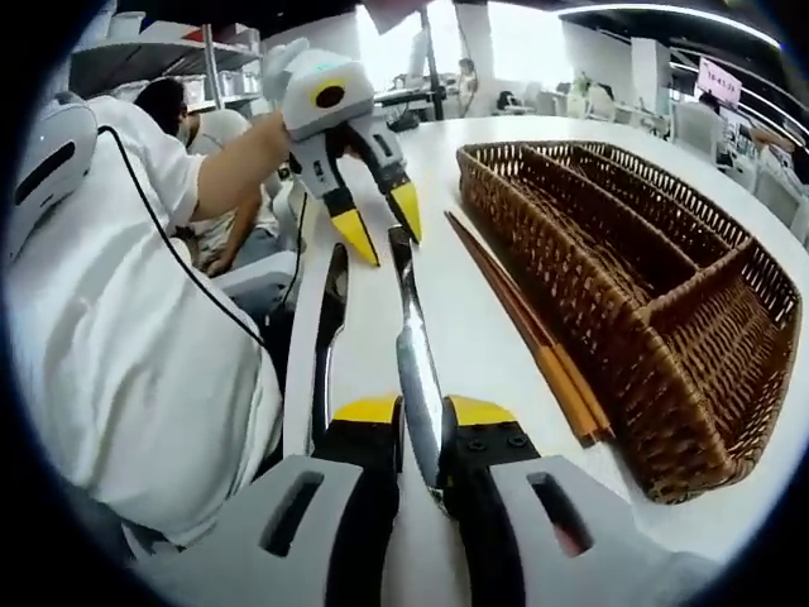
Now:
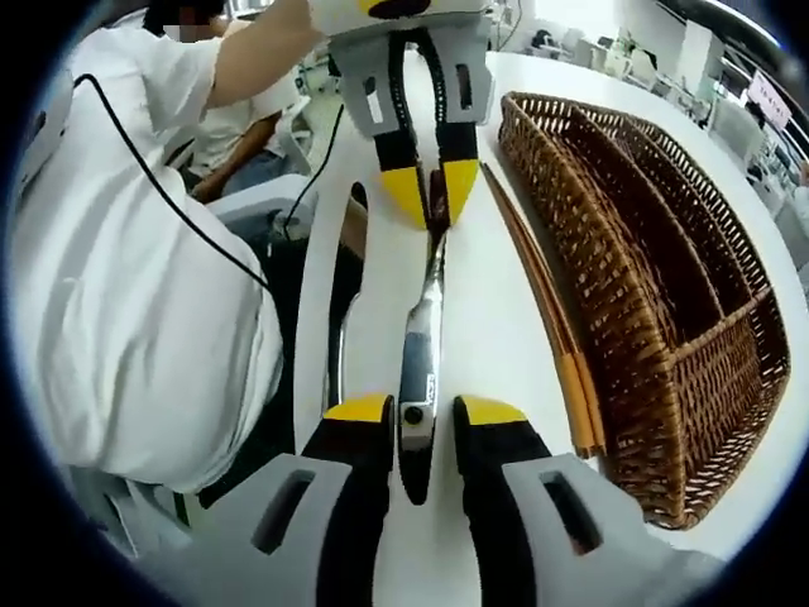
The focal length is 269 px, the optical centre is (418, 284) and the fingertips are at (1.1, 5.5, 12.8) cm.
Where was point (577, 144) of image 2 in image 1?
[535, 181]
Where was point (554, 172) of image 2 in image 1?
[502, 198]
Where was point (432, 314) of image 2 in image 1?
[411, 338]
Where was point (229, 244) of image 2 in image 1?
[230, 305]
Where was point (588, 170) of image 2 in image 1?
[546, 198]
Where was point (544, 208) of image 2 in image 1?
[503, 233]
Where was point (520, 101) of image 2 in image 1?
[473, 153]
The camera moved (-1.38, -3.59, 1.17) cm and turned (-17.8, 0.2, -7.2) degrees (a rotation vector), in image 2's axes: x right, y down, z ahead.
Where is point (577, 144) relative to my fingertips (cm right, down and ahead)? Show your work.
Match in image 1: (535, 181)
Lens distortion: too large to triangulate
Depth by eye ≈ 21.0 cm
Right of the camera ≈ 16.0 cm
Down from the camera ≈ -14.1 cm
From the fingertips = (right, down, depth) - fingertips = (16.0, -14.1, 21.0) - (1.1, 5.5, 12.8) = (14.9, -19.6, 8.2) cm
Between the fingers? no
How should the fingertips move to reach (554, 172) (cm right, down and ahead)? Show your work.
Match in image 1: (502, 198)
Lens distortion: too large to triangulate
Depth by eye ≈ 14.2 cm
Right of the camera ≈ 8.5 cm
Down from the camera ≈ -7.0 cm
From the fingertips = (right, down, depth) - fingertips = (8.5, -7.0, 14.2) - (1.1, 5.5, 12.8) = (7.4, -12.5, 1.4) cm
Between the fingers? no
